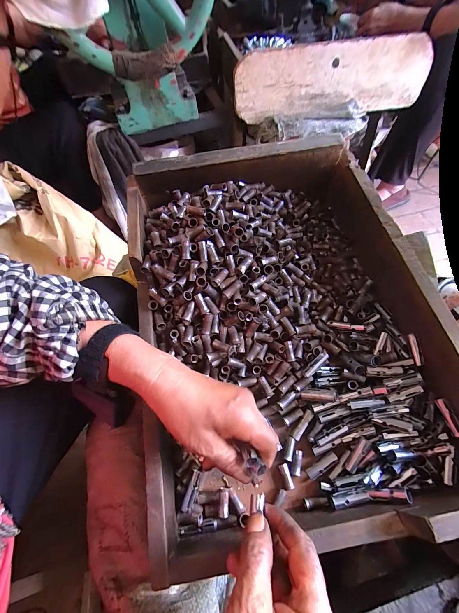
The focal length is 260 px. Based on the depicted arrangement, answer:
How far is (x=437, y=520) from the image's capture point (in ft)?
0.690

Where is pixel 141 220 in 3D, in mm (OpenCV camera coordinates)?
(-130, -126, 388)

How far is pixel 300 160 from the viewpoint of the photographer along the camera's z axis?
37.9 cm

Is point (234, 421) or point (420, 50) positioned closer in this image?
point (234, 421)

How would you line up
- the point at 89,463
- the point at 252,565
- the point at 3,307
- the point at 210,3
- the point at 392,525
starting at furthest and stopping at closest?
the point at 210,3 → the point at 89,463 → the point at 3,307 → the point at 392,525 → the point at 252,565

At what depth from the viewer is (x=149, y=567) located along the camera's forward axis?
0.257 metres

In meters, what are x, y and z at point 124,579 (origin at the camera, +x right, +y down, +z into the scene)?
(-0.100, 0.260, 0.251)

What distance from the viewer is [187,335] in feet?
1.026

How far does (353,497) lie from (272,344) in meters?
0.172

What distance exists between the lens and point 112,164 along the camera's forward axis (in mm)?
709

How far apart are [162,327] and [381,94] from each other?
2.817 ft

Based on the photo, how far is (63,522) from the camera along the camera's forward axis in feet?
1.766

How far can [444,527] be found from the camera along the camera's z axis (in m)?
0.209

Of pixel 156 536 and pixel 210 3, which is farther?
pixel 210 3

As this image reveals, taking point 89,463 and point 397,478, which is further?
point 89,463

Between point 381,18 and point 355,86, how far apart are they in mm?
295

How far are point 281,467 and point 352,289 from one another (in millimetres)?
248

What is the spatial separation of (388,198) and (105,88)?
40.20 inches

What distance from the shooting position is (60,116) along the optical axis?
0.710 meters

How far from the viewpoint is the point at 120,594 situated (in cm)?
24.1

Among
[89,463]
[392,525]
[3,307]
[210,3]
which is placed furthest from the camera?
[210,3]

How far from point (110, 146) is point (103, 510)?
31.08 inches

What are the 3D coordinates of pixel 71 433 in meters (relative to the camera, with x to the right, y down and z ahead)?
(-0.234, 0.187, 0.389)
